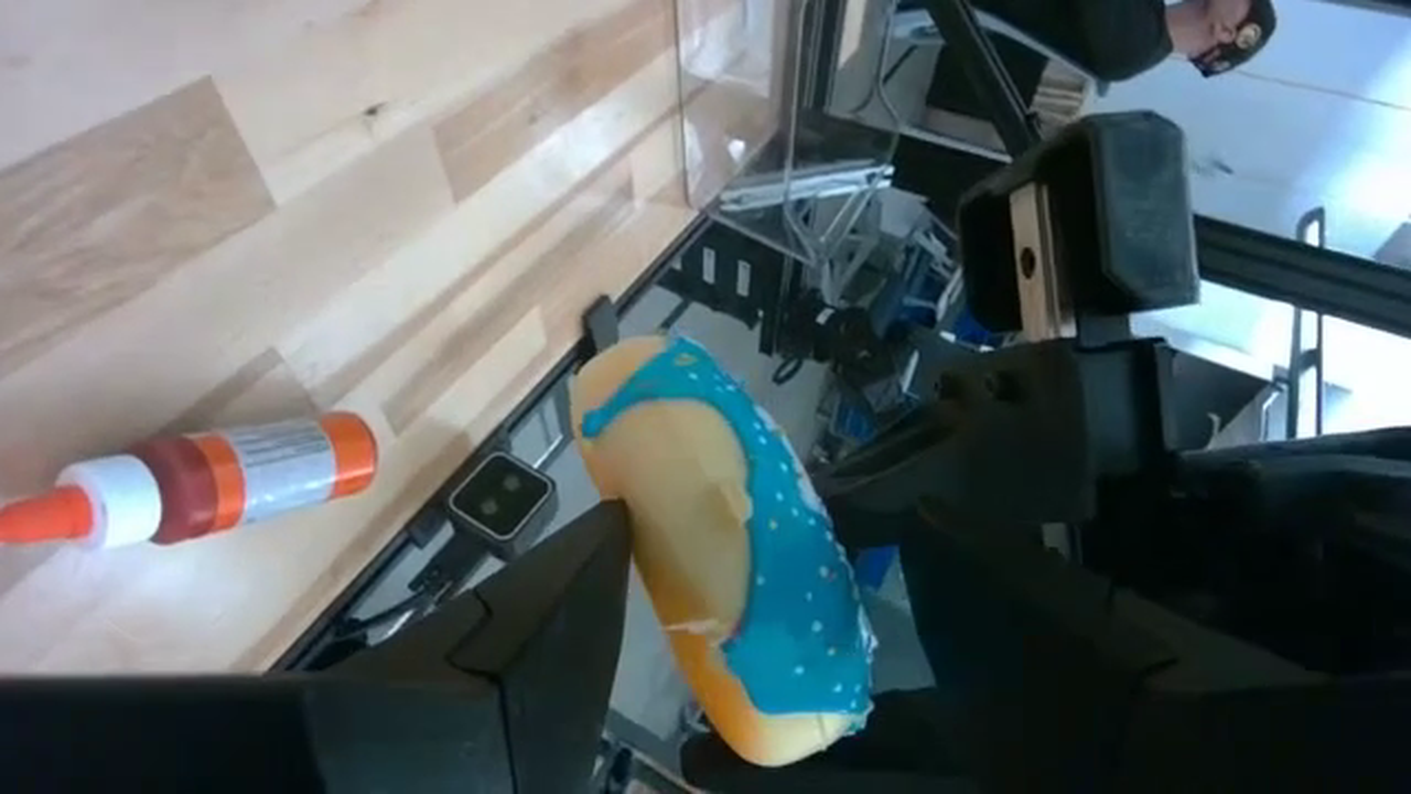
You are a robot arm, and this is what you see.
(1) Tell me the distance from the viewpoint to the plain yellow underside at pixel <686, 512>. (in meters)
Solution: 0.106 meters.
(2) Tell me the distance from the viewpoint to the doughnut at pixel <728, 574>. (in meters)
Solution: 0.105 meters.
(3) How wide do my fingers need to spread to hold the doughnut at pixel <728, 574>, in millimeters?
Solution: 31 millimeters.
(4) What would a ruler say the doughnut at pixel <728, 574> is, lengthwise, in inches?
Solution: 2.9 inches.
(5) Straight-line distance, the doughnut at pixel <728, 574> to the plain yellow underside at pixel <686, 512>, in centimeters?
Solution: 1.1 centimeters.
